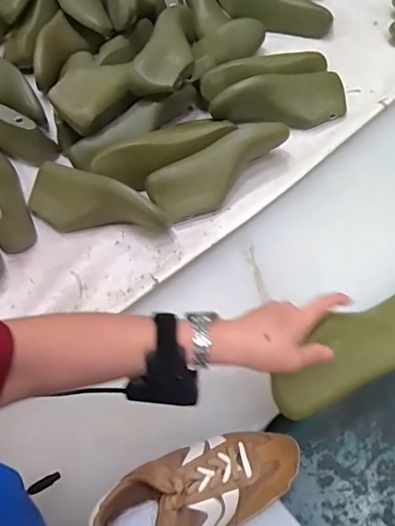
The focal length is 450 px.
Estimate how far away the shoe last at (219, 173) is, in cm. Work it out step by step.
Edge pixels: (153, 202), (289, 130)
True span ≈ 23.1 cm
Span in the image = √((289 − 153)² + (202 − 130)²) = 154 px
Distance = focal length × true span ÷ span in the image = 450 × 23.1 ÷ 154 = 67.5 cm
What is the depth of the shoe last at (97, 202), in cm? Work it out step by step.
Edge pixels: (32, 190), (167, 227)
True span ≈ 19.7 cm
Span in the image = √((167 − 32)² + (227 − 190)²) = 140 px
Distance = focal length × true span ÷ span in the image = 450 × 19.7 ÷ 140 = 63.3 cm
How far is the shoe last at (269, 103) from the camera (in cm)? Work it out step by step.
Edge pixels: (209, 106), (346, 99)
True span ≈ 22.6 cm
Span in the image = √((346 − 209)² + (106 − 99)²) = 137 px
Distance = focal length × true span ÷ span in the image = 450 × 22.6 ÷ 137 = 74.2 cm
